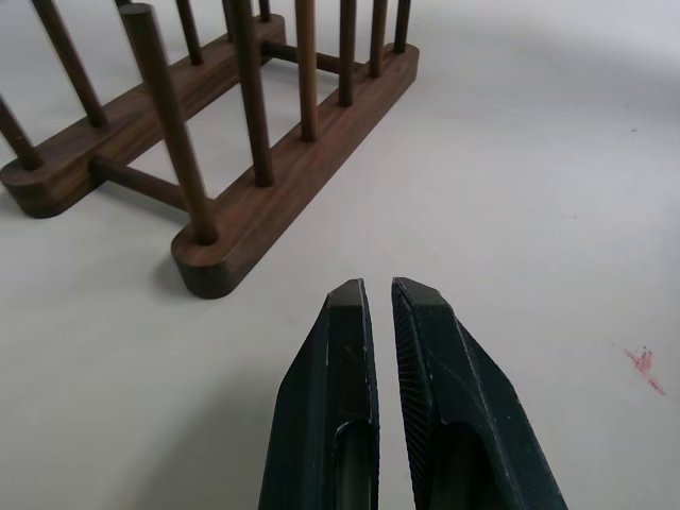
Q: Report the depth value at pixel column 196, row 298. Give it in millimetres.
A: 156 millimetres
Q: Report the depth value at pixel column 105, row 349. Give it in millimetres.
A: 140 millimetres
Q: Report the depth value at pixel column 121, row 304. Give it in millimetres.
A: 152 millimetres
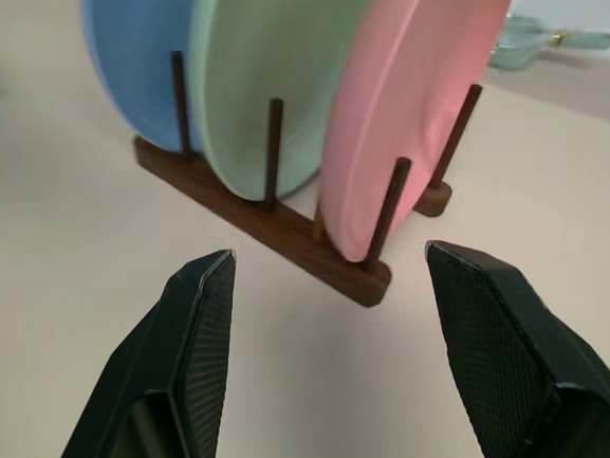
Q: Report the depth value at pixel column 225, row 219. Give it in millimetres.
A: 279 millimetres
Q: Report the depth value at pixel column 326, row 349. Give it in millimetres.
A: 222 millimetres
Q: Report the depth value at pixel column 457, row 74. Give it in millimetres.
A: 251 millimetres
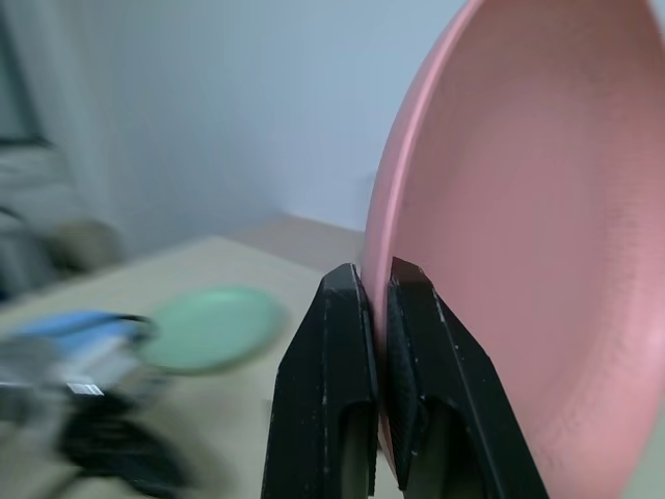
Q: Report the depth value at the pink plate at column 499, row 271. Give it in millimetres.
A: 136 millimetres
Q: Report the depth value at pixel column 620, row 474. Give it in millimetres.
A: 164 millimetres
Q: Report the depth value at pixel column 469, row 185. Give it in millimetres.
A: 120 millimetres
